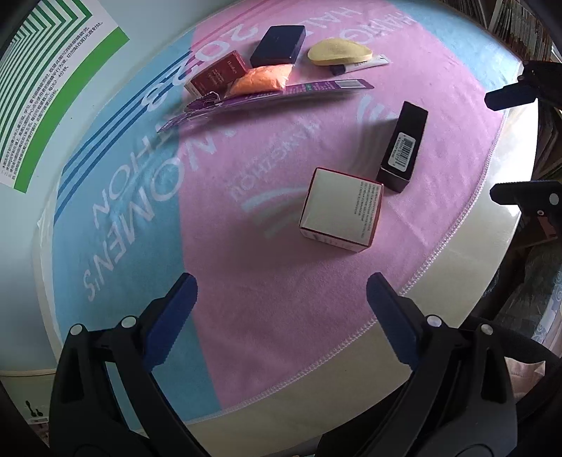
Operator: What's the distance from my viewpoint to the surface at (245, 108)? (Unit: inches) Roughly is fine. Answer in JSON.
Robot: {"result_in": 8}
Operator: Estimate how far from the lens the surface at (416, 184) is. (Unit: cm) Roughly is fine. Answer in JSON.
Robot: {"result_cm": 15}
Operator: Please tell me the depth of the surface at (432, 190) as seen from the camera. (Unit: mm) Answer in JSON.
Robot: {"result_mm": 147}
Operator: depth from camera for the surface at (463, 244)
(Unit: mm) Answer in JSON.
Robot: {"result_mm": 132}
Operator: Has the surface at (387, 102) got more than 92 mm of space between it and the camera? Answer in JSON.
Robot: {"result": true}
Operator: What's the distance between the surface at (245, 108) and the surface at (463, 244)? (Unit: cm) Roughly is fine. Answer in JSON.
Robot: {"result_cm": 24}
